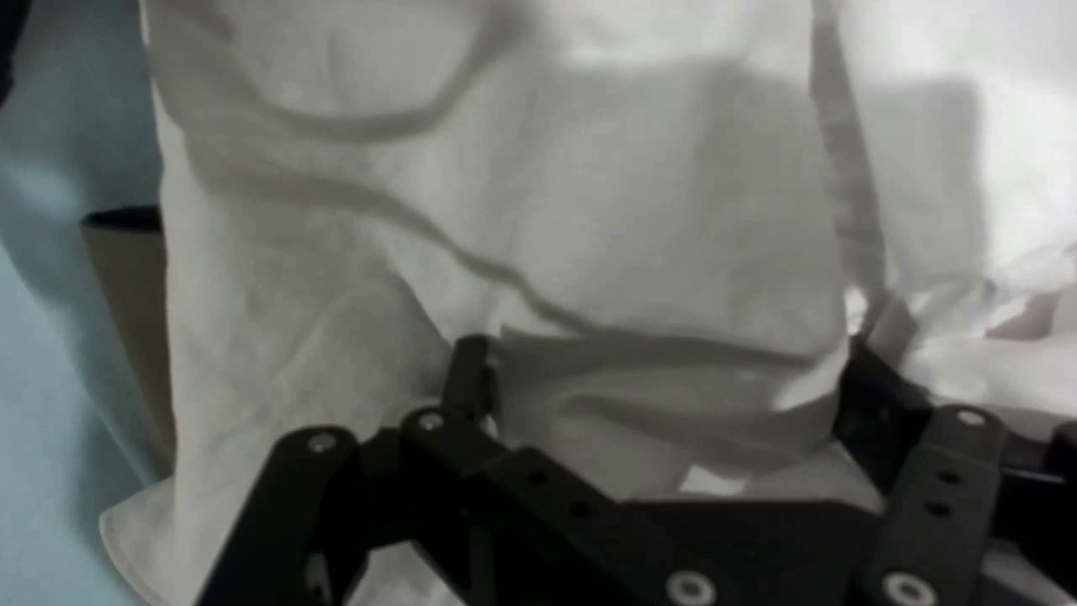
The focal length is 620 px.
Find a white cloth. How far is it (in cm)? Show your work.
Position in the image: (525, 171)
Edges: (168, 302), (1013, 302)
Size in pixels = 1013 - 168 = 845 px
Actual size ≈ 19.6 cm
Distance from the camera = focal length × actual size / size in pixels = 620 × 19.6 / 845 = 14.4 cm
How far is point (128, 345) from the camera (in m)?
0.176
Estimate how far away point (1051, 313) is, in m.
0.144
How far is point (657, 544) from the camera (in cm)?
7.7
